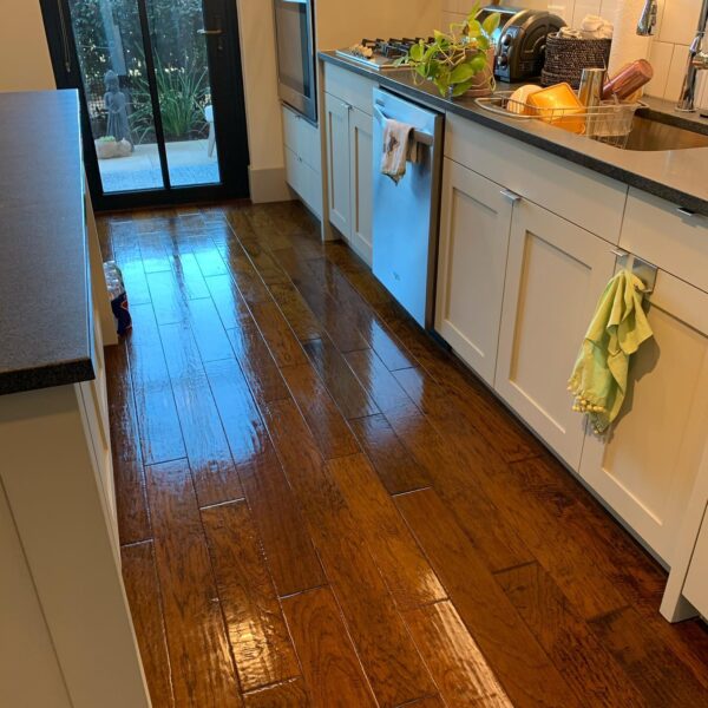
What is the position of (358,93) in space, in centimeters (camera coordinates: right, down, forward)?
(2, -112, 304)

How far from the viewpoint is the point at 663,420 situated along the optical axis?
1.54 metres

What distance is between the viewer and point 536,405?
2059 mm

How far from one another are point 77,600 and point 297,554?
31.0 inches

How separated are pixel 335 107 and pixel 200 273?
1020 millimetres

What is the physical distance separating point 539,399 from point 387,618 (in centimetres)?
78

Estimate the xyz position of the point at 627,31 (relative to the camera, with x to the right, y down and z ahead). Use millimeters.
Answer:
(830, -980, 2156)

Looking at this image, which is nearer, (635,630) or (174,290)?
(635,630)

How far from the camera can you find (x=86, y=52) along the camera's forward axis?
3934 mm

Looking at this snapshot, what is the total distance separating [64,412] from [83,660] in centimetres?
45

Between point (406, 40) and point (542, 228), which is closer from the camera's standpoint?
point (542, 228)

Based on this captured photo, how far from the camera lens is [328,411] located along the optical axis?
92.7 inches

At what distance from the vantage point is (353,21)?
345cm

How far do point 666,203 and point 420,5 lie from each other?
2.55m

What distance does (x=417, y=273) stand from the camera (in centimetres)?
266

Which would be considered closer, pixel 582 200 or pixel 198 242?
pixel 582 200

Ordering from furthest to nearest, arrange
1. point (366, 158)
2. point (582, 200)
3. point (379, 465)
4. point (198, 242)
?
point (198, 242)
point (366, 158)
point (379, 465)
point (582, 200)

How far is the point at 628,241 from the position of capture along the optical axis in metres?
1.55

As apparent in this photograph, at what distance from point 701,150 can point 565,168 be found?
1.02ft

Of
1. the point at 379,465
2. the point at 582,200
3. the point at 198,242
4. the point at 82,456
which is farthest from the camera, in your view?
the point at 198,242

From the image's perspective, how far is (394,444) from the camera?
219cm

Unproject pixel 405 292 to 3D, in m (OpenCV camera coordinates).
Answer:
(0.20, -0.24, 2.80)

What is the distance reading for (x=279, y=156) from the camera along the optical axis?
4.39 meters
